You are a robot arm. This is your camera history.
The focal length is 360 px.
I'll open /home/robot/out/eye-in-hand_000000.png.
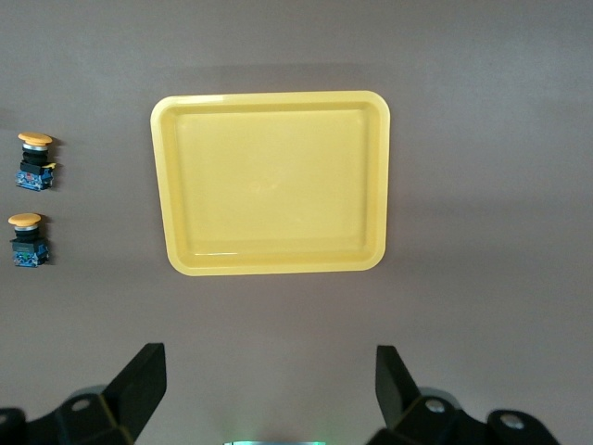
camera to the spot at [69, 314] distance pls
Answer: As far as I can tell, the spot at [69, 314] is 60.0 centimetres from the camera.
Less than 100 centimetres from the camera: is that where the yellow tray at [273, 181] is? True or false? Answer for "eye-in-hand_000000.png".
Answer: true
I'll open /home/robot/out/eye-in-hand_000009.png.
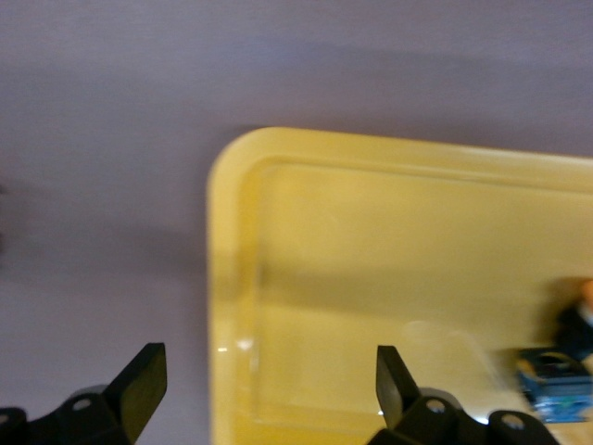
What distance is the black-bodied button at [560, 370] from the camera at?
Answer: Looking through the camera, the black-bodied button at [560, 370] is about 23.1 centimetres away.
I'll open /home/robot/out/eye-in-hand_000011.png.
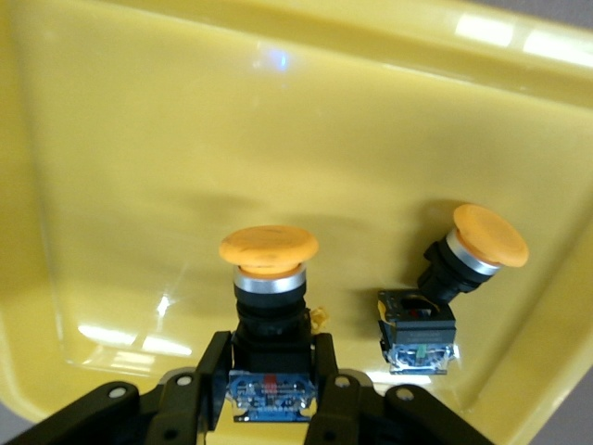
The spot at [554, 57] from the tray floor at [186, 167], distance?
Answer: Measured point to point, the spot at [554, 57] and the tray floor at [186, 167] are 15.9 centimetres apart.
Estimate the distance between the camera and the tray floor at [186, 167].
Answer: Relative to the camera, the tray floor at [186, 167] sits at a depth of 17.3 centimetres.
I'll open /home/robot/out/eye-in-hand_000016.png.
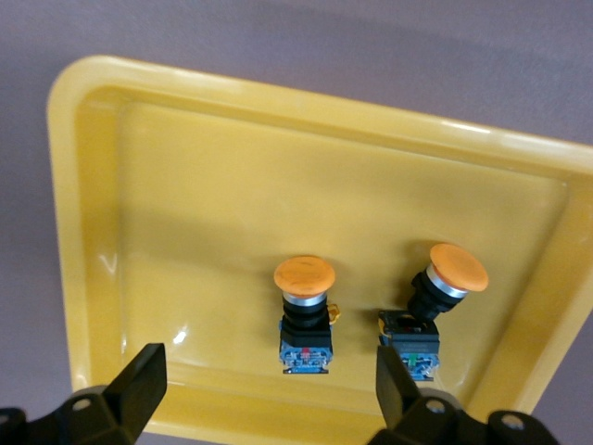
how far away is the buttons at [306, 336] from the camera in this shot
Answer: The z-distance from the camera to the buttons at [306, 336] is 23.2 centimetres.
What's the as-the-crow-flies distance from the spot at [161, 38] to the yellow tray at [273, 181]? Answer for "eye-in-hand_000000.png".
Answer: Measured in 3D, the distance from the spot at [161, 38] to the yellow tray at [273, 181] is 25.0 centimetres.
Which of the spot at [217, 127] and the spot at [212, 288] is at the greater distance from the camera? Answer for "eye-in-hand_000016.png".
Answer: Out of the spot at [217, 127] and the spot at [212, 288], the one further from the camera is the spot at [212, 288].
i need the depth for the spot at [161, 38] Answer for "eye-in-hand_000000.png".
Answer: The spot at [161, 38] is at a depth of 49.0 centimetres.
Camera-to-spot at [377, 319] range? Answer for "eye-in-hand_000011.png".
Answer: The spot at [377, 319] has a depth from the camera of 21.8 centimetres.
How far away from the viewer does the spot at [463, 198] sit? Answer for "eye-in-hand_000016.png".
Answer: The camera's distance to the spot at [463, 198] comes out to 22.6 centimetres.
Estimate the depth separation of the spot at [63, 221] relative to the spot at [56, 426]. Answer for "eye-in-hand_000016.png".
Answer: The depth of the spot at [63, 221] exceeds that of the spot at [56, 426] by 11.2 centimetres.
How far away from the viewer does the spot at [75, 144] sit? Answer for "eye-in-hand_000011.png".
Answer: The camera is separated from the spot at [75, 144] by 16.8 centimetres.
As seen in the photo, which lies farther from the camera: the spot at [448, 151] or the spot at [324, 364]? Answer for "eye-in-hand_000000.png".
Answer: Between the spot at [448, 151] and the spot at [324, 364], the greater distance from the camera belongs to the spot at [324, 364].
